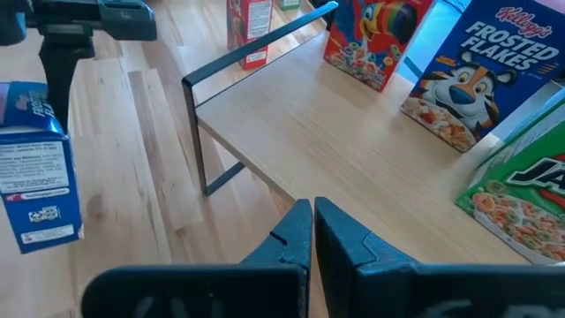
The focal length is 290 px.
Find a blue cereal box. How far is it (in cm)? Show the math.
Location: (497, 60)
Edge pixels: (447, 38), (530, 95)
Size in pixels = √((530 − 447)² + (95 − 38)²) = 101 px
Physical size ≈ 7.0 cm
Depth = focal length × physical size / size in pixels = 290 × 7.0 / 101 = 20.1 cm
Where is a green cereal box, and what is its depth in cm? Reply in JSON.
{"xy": [513, 199], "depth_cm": 19.1}
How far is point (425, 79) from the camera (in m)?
0.243
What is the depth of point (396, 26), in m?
0.238
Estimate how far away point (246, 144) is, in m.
0.231
